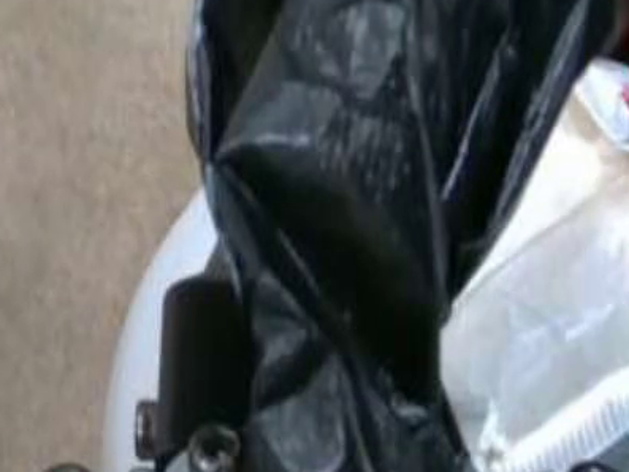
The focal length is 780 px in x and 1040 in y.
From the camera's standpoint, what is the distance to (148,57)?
65.6 cm

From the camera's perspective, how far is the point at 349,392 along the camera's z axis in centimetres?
9.1

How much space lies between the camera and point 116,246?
1.857 feet

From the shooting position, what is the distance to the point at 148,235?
22.83 inches

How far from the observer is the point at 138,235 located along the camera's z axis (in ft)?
1.897

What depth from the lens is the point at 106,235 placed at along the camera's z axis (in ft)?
1.857

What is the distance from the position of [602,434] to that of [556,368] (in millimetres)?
16

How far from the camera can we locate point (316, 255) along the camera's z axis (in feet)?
0.300

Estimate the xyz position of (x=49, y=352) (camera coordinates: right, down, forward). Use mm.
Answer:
(-182, 60, 511)

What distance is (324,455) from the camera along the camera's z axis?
88 millimetres

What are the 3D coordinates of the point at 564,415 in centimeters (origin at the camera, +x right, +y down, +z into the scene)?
(5.2, 2.8, 17.2)

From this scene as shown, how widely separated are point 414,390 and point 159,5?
2.084ft

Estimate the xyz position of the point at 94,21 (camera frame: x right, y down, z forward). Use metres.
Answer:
(-0.190, -0.138, 0.650)

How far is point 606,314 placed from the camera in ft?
0.592
